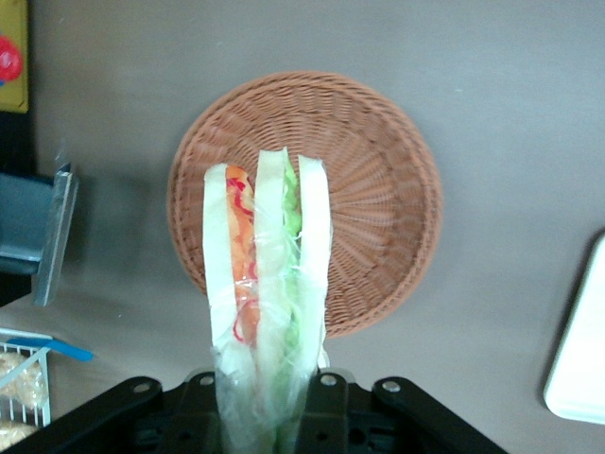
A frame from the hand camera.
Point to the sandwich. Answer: (267, 285)
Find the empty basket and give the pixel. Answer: (378, 199)
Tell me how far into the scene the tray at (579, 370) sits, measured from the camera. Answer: About 467 millimeters.
